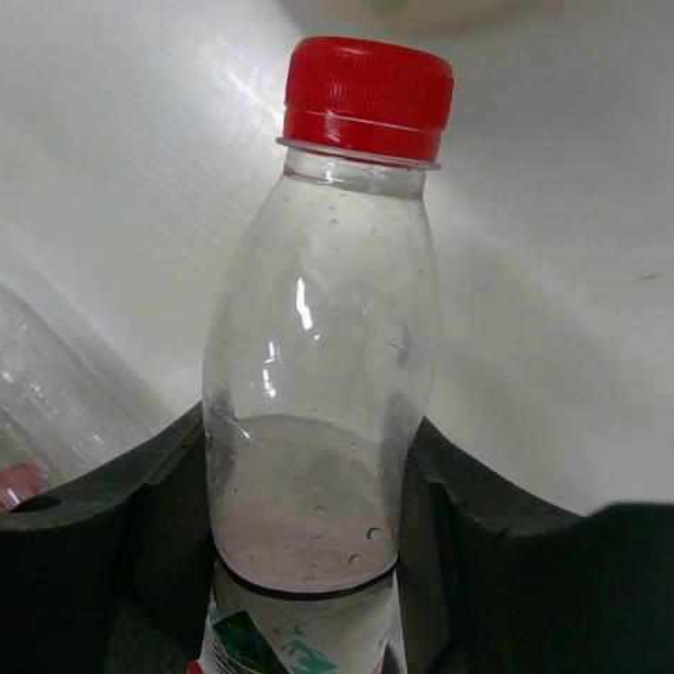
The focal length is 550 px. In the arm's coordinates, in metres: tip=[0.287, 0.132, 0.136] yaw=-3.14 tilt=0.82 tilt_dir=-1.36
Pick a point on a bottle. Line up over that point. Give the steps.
Bottle: pixel (322, 347)
Spot straight below the gripper: (308, 403)
Error right in the image ~ 0.015 m
Error up in the image ~ 0.019 m
Image right, in the arm's axes = (cos(yaw), sin(yaw)) = (cos(-3.14), sin(-3.14)) = (-1.000, -0.002)
Image up, in the arm's axes = (-sin(yaw), cos(yaw)) = (0.002, -1.000)
Move = error right * image right + error up * image up = 0.015 * (-1.000, -0.002) + 0.019 * (0.002, -1.000) = (-0.015, -0.019) m
Target = tip + move = (0.287, 0.132) + (-0.015, -0.019) = (0.272, 0.113) m
Distance to move = sqrt((-0.015)**2 + (-0.019)**2) = 0.024 m
Lined up before the move (within 0.02 m)? 0.024 >= 0.02, so no
